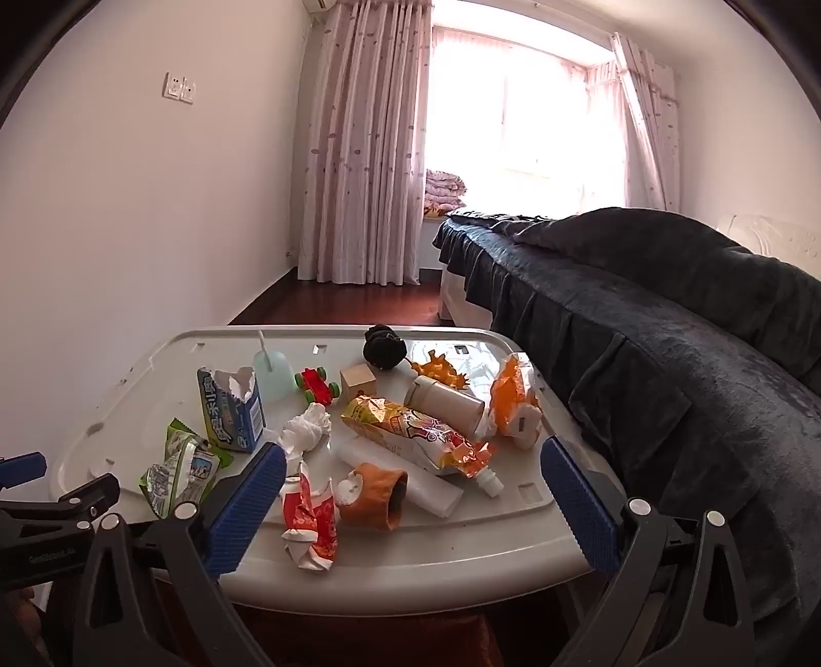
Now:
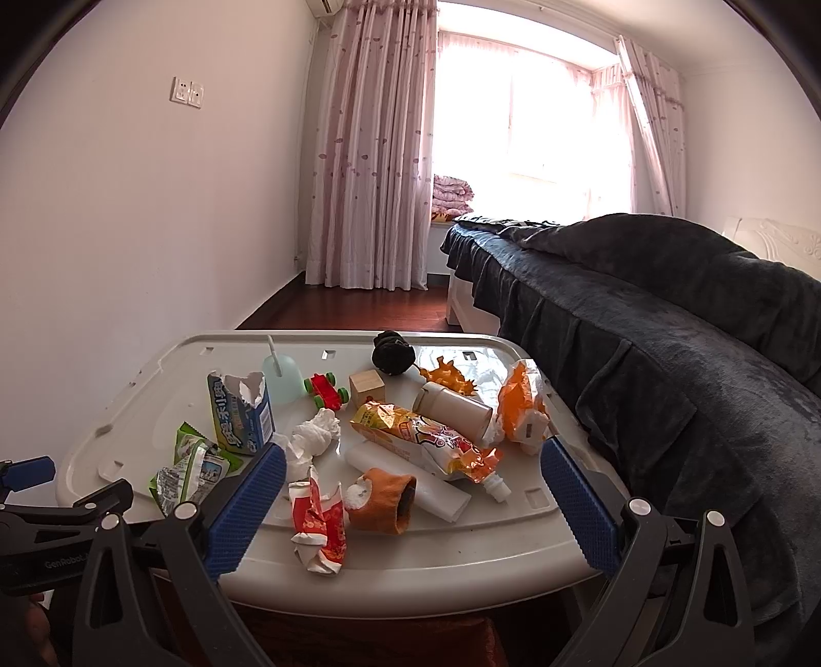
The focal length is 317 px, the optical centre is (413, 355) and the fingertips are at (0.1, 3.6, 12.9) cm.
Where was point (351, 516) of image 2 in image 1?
[341, 512]
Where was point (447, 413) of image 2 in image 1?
[439, 407]
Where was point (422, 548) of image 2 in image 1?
[414, 544]
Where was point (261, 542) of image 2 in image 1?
[257, 540]
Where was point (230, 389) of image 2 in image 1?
[220, 384]
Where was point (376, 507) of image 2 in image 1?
[367, 502]
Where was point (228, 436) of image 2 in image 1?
[218, 432]
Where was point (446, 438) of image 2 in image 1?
[437, 433]
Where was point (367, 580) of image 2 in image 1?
[359, 576]
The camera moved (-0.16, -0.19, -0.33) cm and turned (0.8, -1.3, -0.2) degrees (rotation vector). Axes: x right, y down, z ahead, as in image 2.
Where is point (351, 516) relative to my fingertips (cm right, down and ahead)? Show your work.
In image 1: (341, 512)
Lens distortion: too large to triangulate
Depth ≈ 20.5 cm
Right of the camera ≈ -4.6 cm
Down from the camera ≈ 11.7 cm
Offset = (right, down, depth) − fingertips = (-4.6, 11.7, 20.5) − (0.1, 3.6, 12.9) = (-4.7, 8.1, 7.6) cm
Between the fingers? no
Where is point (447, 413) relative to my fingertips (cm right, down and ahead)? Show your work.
In image 1: (439, 407)
Lens distortion: small
With the camera's turn undone = (439, 407) rotated by (-0.8, 1.3, 0.2) degrees = (446, 412)
Shift in x = 446 − 447 = -1 px, too small to triangulate
Depth ≈ 32.0 cm
Right of the camera = (x − centre x) × depth ÷ focal length = (447 − 413) × 32.0 ÷ 317 = 3.4 cm
Down from the camera = (y − centre y) × depth ÷ focal length = (413 − 355) × 32.0 ÷ 317 = 5.9 cm
Offset = (right, down, depth) − fingertips = (3.4, 5.9, 32.0) − (0.1, 3.6, 12.9) = (3.3, 2.3, 19.1) cm
Between the fingers? no
